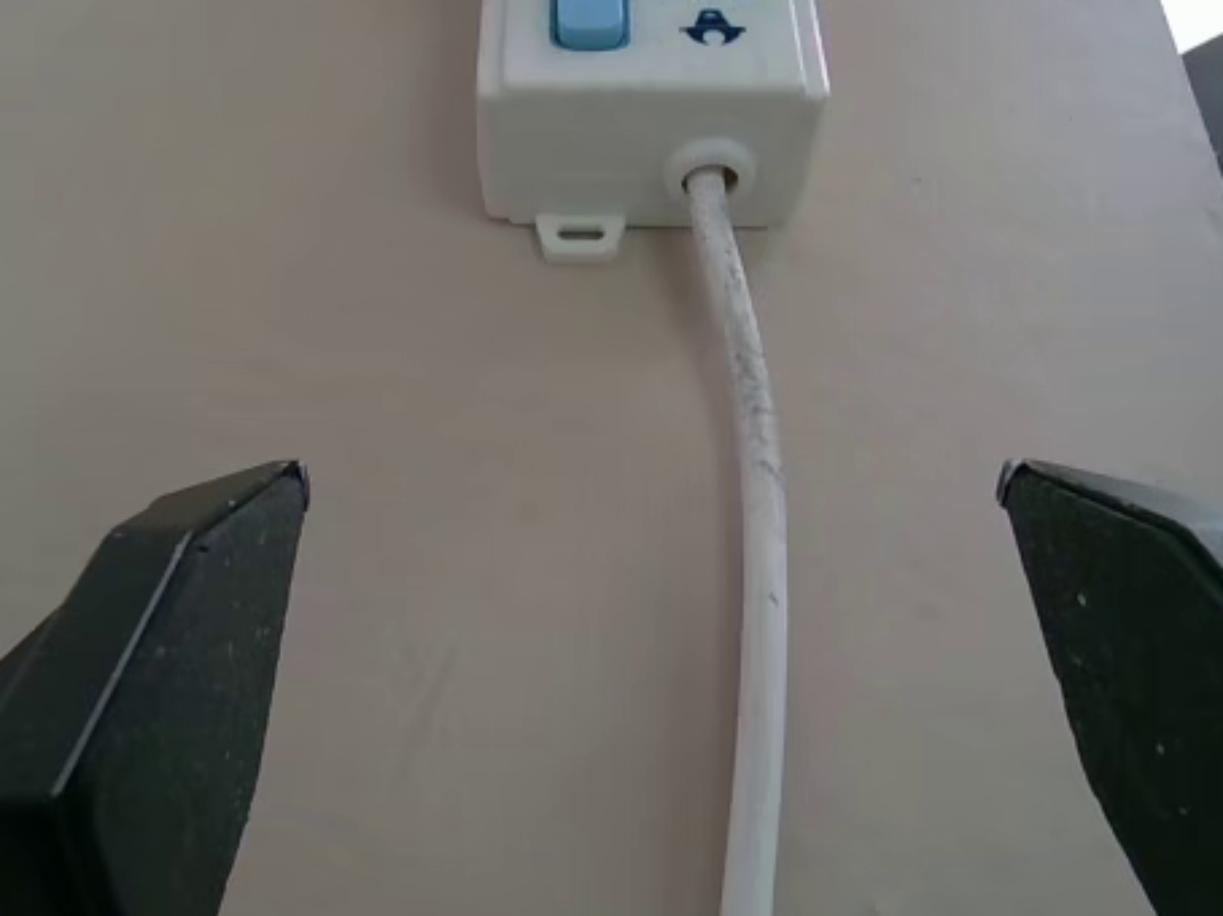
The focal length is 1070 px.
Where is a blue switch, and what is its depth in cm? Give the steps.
Position in the image: (591, 9)
Endpoints: (550, 6), (629, 6)
Apparent size = 629 - 550 = 79 px
Real size ≈ 1.3 cm
Depth = focal length * real size / apparent size = 1070 * 1.3 / 79 = 17.6 cm
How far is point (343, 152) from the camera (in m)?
0.20
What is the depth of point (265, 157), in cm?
20.4
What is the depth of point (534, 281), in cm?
19.2
